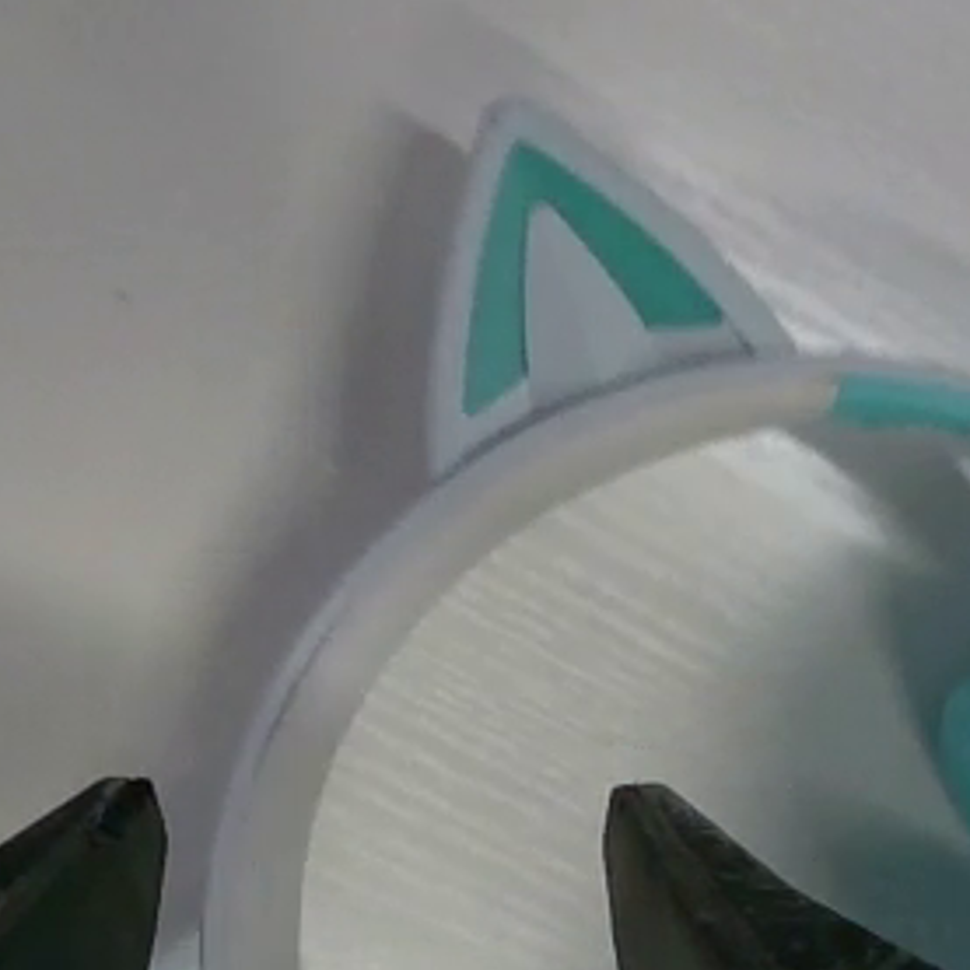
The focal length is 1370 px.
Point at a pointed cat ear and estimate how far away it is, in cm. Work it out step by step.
Pixel: (579, 285)
Edge pixels: (493, 109), (601, 386)
Apparent span = √((601 − 493)² + (386 − 109)²) = 297 px
True span ≈ 4.0 cm
Distance = focal length × true span ÷ apparent span = 1370 × 4.0 ÷ 297 = 18.5 cm
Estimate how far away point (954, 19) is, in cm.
21.3
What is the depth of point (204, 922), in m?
0.195
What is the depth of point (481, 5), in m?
0.200
